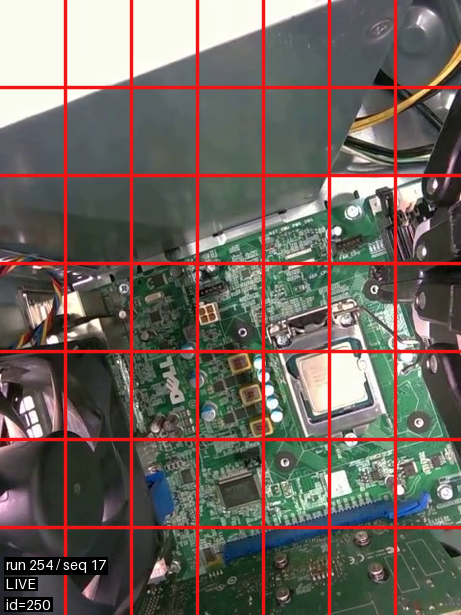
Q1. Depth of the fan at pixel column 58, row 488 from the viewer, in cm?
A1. approximately 11.0 centimetres

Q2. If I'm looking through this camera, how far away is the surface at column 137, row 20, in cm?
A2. approximately 7.2 centimetres

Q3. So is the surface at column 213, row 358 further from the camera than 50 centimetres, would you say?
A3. no

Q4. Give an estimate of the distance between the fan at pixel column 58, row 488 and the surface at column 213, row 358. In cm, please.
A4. approximately 11.3 centimetres

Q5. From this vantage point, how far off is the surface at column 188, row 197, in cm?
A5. approximately 14.8 centimetres

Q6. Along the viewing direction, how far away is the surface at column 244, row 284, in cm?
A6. approximately 21.2 centimetres

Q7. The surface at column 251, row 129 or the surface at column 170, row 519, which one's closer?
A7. the surface at column 251, row 129

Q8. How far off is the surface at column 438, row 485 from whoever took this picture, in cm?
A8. approximately 20.3 centimetres

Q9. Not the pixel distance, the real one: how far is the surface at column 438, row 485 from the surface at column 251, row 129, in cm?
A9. approximately 20.4 centimetres

